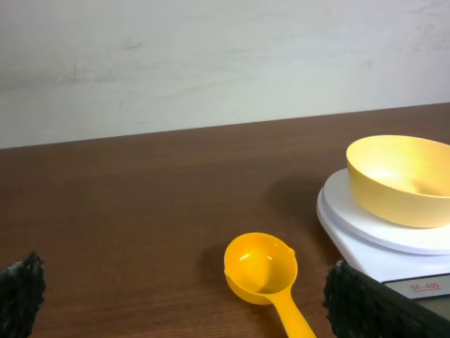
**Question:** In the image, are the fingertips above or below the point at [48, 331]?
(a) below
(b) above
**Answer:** b

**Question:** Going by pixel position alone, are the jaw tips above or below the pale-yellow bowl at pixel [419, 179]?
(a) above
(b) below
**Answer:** b

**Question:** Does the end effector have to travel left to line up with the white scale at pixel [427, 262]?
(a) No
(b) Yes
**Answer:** a

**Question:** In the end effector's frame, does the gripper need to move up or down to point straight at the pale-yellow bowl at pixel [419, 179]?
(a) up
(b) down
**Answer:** b

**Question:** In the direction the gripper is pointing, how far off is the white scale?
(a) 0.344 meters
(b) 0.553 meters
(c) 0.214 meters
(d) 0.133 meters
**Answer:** d

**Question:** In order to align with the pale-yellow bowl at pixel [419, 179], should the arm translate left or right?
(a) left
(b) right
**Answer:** b

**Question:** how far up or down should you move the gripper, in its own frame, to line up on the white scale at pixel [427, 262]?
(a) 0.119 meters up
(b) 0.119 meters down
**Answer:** b

